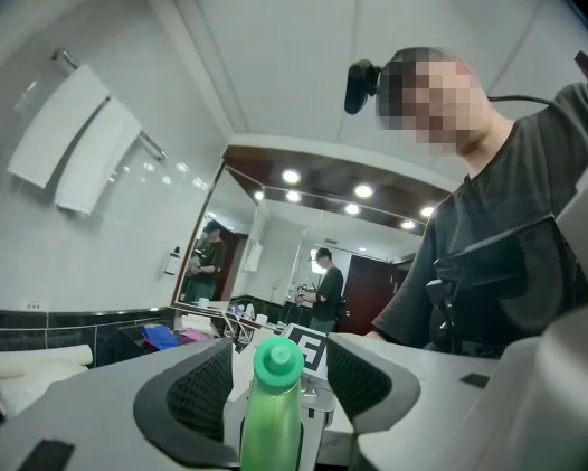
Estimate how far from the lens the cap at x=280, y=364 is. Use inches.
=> 3.7 inches.
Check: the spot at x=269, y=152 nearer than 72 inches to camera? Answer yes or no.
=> Yes.
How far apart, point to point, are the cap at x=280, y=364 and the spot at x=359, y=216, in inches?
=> 58.1 inches.
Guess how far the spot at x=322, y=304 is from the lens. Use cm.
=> 213.7 centimetres.
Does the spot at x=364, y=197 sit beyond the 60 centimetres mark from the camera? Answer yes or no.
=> Yes.
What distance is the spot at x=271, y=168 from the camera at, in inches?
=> 44.6 inches.
